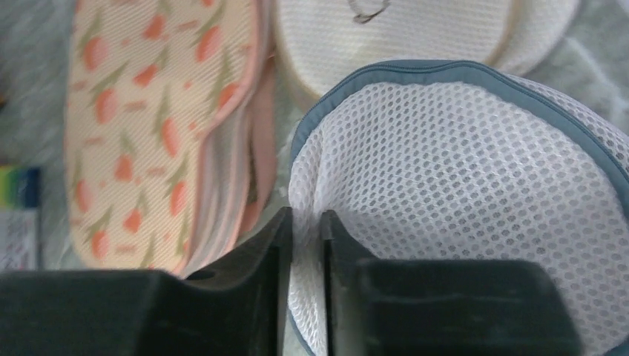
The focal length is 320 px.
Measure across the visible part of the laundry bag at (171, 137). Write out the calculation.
Physical size: about 17.9 cm
Edge pixels: (64, 137), (271, 137)
Apparent size = 271 - 64 = 207 px
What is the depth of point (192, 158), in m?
0.233
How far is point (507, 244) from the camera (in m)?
0.121
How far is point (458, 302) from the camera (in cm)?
3.1
